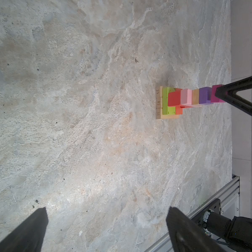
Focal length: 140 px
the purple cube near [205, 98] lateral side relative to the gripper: Right
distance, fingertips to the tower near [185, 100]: 11 inches
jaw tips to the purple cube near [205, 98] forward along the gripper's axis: 9 inches
